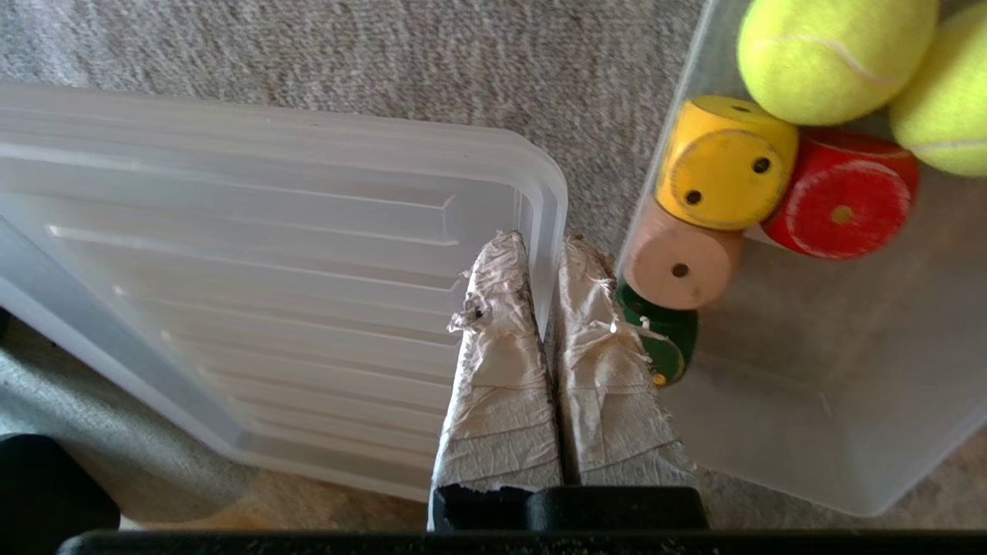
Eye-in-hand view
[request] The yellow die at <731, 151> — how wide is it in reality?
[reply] about 5.5 cm
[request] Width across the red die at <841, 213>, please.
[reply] about 5.1 cm
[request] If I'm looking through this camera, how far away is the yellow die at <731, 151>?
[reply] about 21.9 cm
